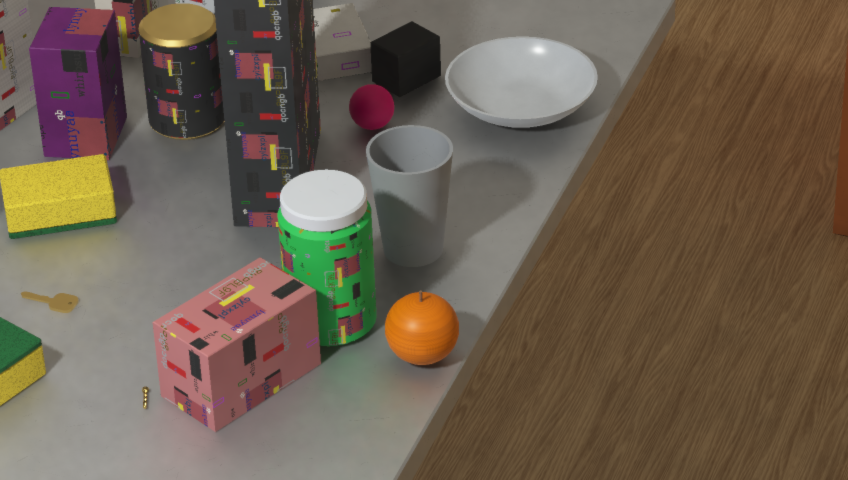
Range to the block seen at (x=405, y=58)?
approximately 8.2 ft

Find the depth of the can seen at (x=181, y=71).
approximately 8.0 ft

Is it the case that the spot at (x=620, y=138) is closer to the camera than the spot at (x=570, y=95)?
no

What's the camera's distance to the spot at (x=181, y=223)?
approximately 7.8 ft

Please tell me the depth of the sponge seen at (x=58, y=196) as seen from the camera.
approximately 7.7 ft

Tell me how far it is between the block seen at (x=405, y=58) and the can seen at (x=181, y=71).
approximately 0.7 ft

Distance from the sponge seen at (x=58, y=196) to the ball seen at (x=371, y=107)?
approximately 1.0 ft

